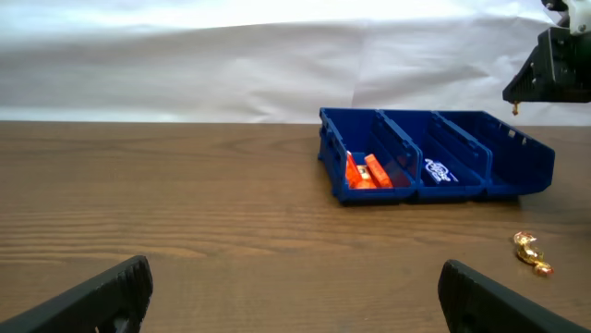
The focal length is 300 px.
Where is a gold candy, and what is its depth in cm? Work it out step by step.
Location: (532, 251)
Endpoints: (518, 232), (540, 273)
Apparent size = sqrt((540 - 518)**2 + (273 - 232)**2) = 47 px
Real size ~ 5.1 cm
Distance from the camera = focal length * real size / apparent size = 300 * 5.1 / 47 = 32.6 cm
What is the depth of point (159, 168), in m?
0.458
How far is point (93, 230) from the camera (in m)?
0.342
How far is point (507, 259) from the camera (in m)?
0.339
